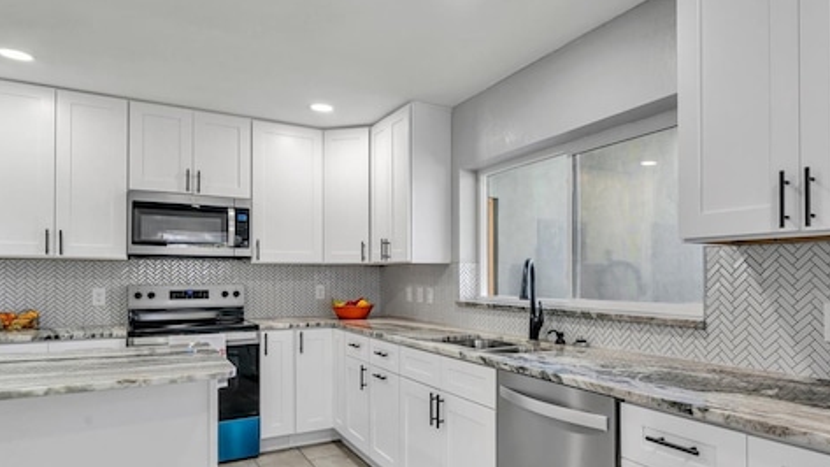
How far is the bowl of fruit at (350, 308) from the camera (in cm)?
435.9
